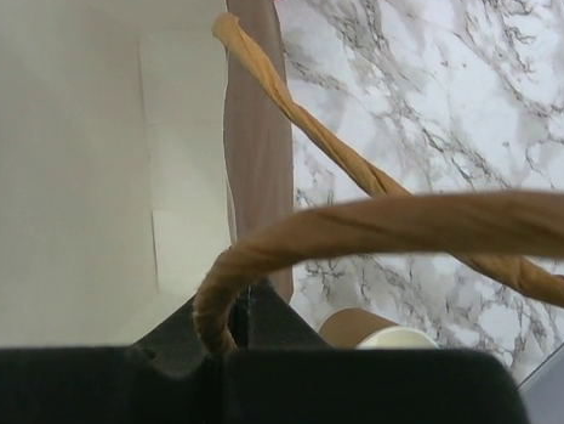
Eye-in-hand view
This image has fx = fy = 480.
What's the camera depth reading for the spot at pixel (359, 52)? A rough figure will do. Answer in a sentence.
From the viewpoint of this photo, the spot at pixel (359, 52) is 16 in away.

What distance is the spot at pixel (335, 129) from the camera at? A rough figure will do. Answer in a sentence.
The spot at pixel (335, 129) lies at roughly 17 in from the camera.

depth of the spot at pixel (502, 224)
A rough figure will do. Answer in a sentence.
Measured from the camera, the spot at pixel (502, 224) is 3 in away.

Compared with the spot at pixel (446, 72), is the spot at pixel (157, 49) farther from the camera?
No.

How far off is the spot at pixel (360, 118) from whoever took this picture? A rough figure will do. Answer in a sentence.
The depth of the spot at pixel (360, 118) is 17 in.

